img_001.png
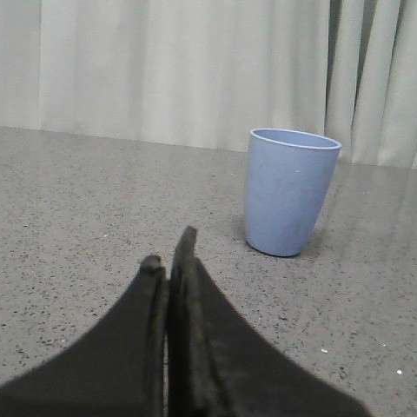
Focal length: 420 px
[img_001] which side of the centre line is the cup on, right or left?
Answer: right
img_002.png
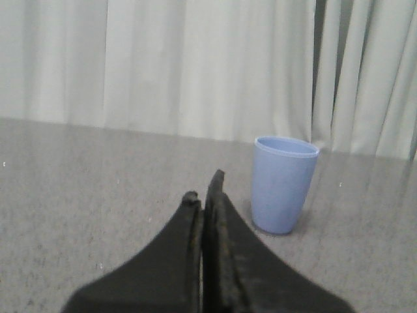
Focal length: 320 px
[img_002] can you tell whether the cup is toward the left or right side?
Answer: right
